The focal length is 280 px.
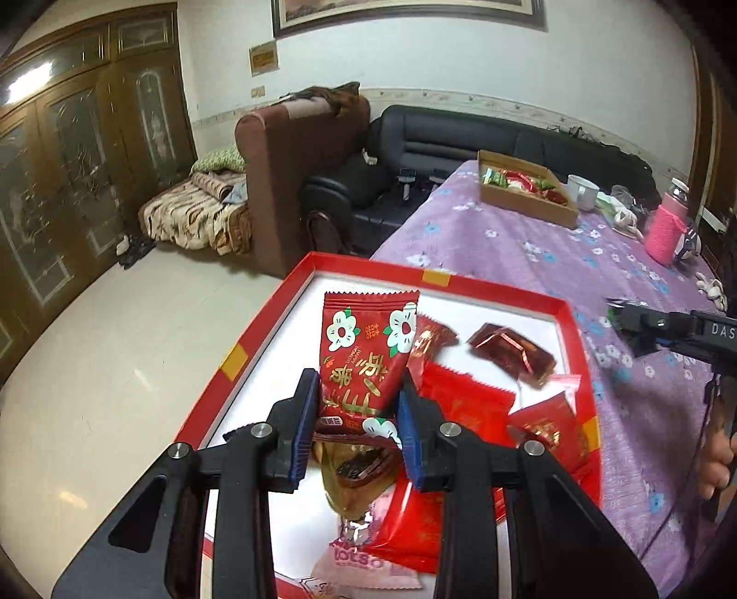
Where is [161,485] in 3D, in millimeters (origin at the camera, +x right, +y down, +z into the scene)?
(-51, 48, 50)

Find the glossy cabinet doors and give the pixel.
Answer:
(69, 152)

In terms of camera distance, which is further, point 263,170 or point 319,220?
point 319,220

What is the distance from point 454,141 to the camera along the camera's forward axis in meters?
1.31

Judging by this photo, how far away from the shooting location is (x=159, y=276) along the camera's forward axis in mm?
1702

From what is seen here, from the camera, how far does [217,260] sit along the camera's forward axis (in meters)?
1.78

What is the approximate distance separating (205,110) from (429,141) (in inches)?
93.87

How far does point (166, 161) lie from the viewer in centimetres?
220.9

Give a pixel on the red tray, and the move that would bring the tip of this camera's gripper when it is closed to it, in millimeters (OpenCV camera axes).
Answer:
(570,332), offset (193, -8, 69)

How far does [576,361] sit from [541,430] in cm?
10.0

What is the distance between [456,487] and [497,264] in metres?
0.31

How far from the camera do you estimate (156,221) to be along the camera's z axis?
5.769 feet

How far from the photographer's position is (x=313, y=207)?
53.11 inches

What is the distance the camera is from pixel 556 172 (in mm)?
1121

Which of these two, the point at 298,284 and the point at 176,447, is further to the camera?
the point at 298,284

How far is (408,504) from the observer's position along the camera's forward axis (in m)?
0.10

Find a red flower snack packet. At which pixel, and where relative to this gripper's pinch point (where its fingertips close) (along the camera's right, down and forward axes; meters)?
[364,355], offset (0.004, -0.016, -0.028)

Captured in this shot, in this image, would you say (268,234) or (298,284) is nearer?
(298,284)

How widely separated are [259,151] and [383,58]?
1.16 m

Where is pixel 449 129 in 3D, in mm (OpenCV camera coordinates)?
(521, -955, 1301)
